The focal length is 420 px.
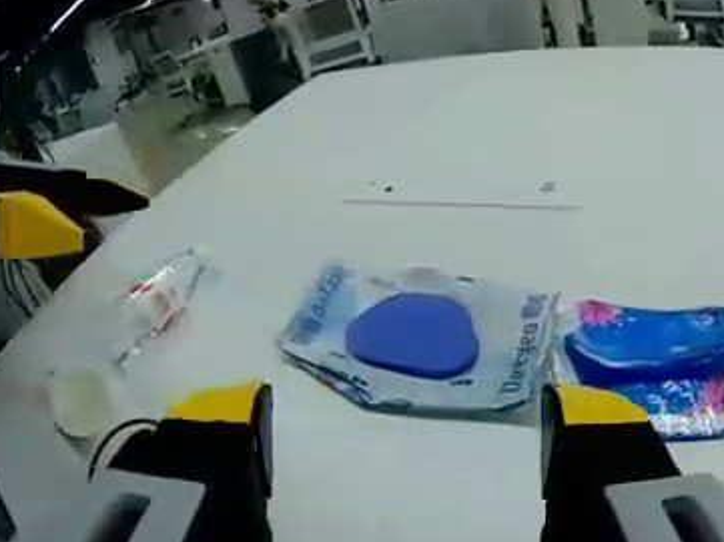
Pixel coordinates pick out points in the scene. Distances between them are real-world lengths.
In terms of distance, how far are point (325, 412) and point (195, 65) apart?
15.818 feet

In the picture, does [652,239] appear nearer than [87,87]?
Yes

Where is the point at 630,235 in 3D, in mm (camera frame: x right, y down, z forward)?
(249, -24, 337)

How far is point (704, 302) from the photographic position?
0.837 ft

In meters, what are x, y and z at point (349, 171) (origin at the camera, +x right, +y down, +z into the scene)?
(-0.018, -0.143, 0.599)

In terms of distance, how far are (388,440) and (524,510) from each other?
0.347 feet

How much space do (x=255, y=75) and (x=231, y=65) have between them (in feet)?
1.414

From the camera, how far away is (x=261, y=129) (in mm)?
886

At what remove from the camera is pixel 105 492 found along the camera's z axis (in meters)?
0.058

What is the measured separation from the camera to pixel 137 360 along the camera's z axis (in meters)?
0.417

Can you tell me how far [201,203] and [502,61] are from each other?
68.7cm

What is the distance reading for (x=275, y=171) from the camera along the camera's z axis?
67.8 cm

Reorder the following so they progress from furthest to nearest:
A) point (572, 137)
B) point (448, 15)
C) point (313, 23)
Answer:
point (313, 23), point (448, 15), point (572, 137)

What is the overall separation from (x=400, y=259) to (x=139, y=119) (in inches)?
197.64

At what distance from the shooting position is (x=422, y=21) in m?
1.001

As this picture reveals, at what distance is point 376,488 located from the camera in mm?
256

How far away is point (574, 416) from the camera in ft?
0.272

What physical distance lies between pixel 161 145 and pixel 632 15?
14.560 feet

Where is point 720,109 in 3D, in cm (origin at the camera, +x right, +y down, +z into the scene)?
(53.1, -21.4, 42.2)

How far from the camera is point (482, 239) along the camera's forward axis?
0.405m

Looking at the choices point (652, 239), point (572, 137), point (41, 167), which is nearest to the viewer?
point (41, 167)

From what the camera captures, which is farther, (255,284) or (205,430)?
(255,284)

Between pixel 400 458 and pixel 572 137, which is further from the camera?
pixel 572 137
